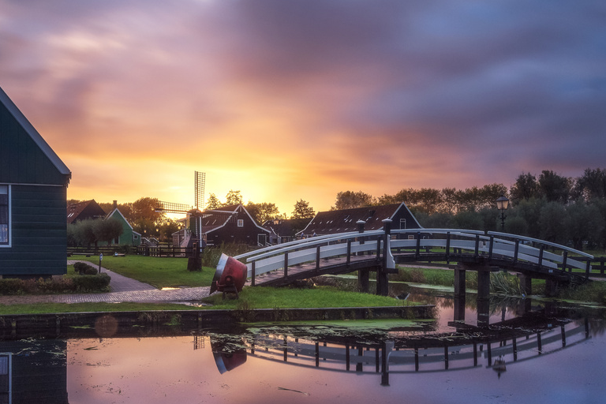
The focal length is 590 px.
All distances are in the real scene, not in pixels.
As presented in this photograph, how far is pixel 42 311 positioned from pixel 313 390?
7.42 meters

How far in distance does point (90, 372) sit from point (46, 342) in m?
2.84

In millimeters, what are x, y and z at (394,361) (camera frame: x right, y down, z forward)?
(1616, 2910, 10637)

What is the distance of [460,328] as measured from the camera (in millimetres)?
15432

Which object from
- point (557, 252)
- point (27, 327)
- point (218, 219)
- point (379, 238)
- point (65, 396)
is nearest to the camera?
point (65, 396)

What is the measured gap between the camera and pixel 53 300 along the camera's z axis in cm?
1493

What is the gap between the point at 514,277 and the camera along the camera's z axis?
99.8ft

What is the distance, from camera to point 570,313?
19276mm

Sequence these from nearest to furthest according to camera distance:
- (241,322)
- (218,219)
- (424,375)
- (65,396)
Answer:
(65,396), (424,375), (241,322), (218,219)

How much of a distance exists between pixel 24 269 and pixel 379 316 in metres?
10.9

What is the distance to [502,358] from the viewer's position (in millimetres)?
11612

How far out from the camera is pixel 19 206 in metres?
17.8

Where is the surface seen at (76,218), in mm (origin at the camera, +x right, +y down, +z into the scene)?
(-26810, 2062, 67720)

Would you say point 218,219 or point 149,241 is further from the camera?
point 218,219

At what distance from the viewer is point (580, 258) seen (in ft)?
83.0

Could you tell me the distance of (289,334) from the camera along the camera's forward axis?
13.1 metres

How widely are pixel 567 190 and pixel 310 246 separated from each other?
7016 cm

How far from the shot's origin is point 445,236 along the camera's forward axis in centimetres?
2089

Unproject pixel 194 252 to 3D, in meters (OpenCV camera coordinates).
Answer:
(-5.61, 2.68, 29.67)

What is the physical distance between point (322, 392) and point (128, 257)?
37.4 meters

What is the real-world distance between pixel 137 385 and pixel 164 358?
6.30 feet

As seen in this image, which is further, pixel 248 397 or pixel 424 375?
pixel 424 375

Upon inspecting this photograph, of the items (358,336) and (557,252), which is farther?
(557,252)
